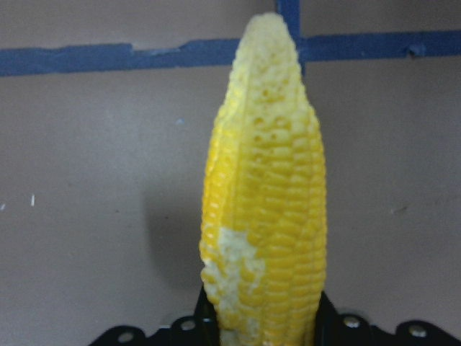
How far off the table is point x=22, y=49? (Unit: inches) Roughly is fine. 0 in
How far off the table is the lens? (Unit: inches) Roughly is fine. 6 in
